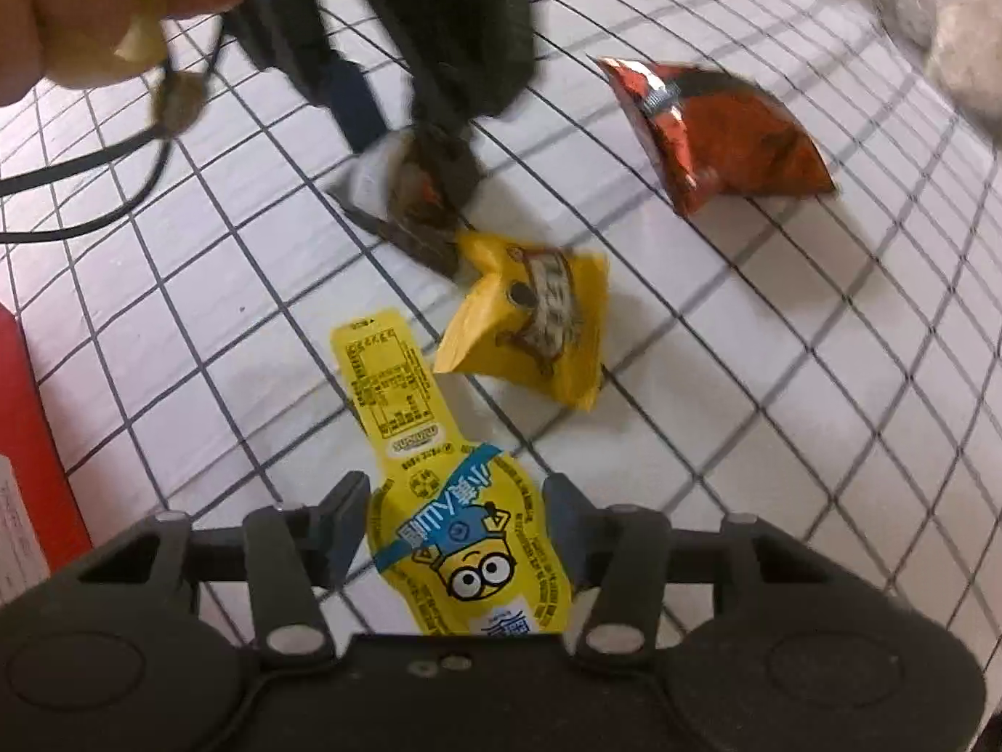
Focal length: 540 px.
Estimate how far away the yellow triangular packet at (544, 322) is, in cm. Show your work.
True size ~ 4.9 cm
Endpoints: (460, 304), (604, 335)
Size in the image = sqrt((604 - 460)**2 + (335 - 304)**2) = 147 px
Distance from the camera = focal length * true size / size in the image = 540 * 4.9 / 147 = 18.0 cm
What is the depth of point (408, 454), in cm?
14.2
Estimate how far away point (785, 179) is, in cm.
19.0
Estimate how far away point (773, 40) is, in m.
0.270
